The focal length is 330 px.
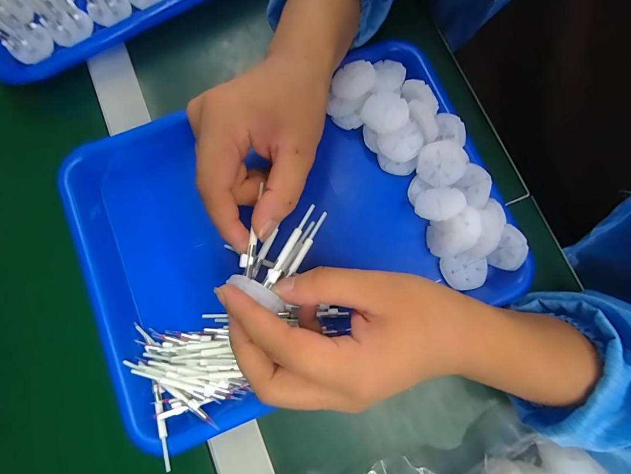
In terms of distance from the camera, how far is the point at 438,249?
27.7 centimetres

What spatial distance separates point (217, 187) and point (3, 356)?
73.3 cm

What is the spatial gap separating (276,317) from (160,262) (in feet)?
0.54

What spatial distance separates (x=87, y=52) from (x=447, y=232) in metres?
0.36

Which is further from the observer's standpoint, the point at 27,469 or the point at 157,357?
the point at 27,469

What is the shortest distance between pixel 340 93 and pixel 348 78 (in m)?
0.01

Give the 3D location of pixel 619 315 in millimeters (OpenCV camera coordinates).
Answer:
(196, 51, 214)

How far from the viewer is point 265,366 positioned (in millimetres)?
186

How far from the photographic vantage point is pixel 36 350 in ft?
2.17

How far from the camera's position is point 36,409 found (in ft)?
2.05

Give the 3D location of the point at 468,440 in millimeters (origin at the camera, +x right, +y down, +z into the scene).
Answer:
(122, 162, 264)

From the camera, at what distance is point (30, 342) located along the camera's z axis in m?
0.66

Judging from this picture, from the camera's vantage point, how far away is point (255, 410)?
0.789 feet

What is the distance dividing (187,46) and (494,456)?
0.46 m

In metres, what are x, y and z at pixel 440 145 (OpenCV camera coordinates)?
(0.101, -0.074, 0.268)

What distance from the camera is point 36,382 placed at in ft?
2.11

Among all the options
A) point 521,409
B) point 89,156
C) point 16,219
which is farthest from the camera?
point 16,219

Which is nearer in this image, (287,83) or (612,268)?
(287,83)

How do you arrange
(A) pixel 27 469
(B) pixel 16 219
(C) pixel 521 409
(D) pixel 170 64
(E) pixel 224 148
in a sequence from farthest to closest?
(B) pixel 16 219, (A) pixel 27 469, (D) pixel 170 64, (C) pixel 521 409, (E) pixel 224 148

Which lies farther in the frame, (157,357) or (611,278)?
(611,278)

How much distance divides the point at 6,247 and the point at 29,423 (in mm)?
332

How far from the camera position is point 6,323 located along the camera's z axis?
63.8 centimetres

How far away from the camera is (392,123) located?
0.28 m
